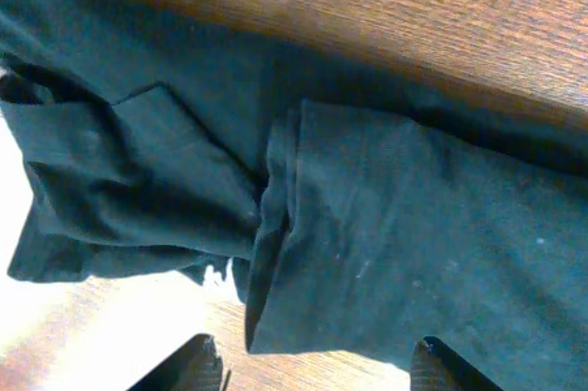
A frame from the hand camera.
tool tip to the black garment near (412, 237) (cm) = 7.9
